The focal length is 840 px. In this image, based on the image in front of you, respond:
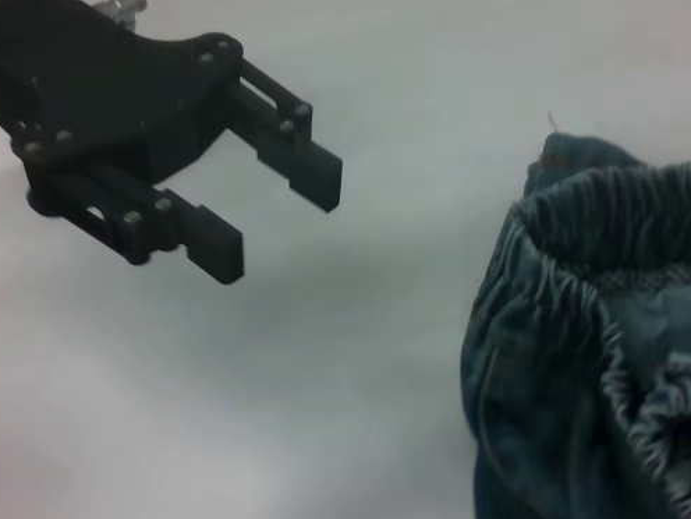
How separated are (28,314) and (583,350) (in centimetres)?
28.2

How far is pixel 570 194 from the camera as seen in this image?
30.7 centimetres

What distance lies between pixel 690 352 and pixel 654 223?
0.050 metres

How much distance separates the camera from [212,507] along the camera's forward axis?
1.132 ft

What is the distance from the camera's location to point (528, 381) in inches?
12.29

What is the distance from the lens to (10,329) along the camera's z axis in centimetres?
43.3

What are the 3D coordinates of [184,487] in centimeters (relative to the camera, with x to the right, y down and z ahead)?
(-6.7, 9.6, 35.3)

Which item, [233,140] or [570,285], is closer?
[570,285]

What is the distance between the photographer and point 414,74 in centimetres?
47.9

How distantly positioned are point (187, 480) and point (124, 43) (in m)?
0.178

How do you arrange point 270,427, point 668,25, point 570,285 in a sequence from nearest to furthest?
point 570,285 < point 270,427 < point 668,25

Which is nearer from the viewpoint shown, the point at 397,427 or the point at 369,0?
the point at 397,427

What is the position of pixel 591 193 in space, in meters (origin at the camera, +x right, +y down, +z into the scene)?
(0.089, -0.024, 0.308)

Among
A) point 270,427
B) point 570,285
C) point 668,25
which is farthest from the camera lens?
point 668,25

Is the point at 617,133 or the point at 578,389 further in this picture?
the point at 617,133

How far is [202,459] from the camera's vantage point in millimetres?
359

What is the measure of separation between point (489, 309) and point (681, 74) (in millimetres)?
207

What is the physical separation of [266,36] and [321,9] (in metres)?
0.039

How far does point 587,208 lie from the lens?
0.310 m

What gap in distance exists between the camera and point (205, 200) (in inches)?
17.84

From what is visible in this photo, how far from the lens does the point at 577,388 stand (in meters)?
0.314

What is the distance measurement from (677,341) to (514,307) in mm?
70

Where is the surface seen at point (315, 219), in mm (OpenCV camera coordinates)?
(-15, -20, 426)
